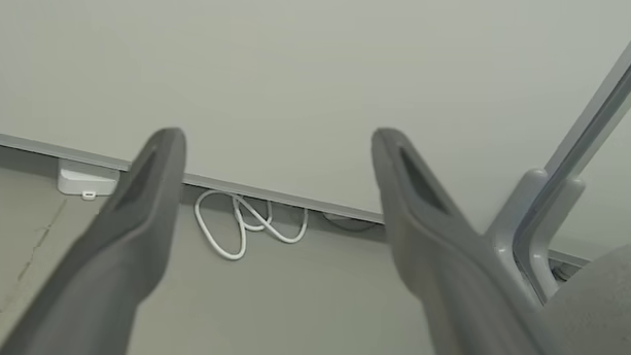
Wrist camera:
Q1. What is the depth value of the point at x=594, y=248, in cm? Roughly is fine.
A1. 100

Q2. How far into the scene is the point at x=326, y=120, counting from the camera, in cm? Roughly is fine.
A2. 76

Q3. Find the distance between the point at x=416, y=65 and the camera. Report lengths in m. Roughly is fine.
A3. 0.72

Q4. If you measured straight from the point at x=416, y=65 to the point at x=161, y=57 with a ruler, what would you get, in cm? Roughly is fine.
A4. 36

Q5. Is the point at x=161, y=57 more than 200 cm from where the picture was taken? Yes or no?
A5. no

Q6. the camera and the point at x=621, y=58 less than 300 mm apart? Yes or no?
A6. no

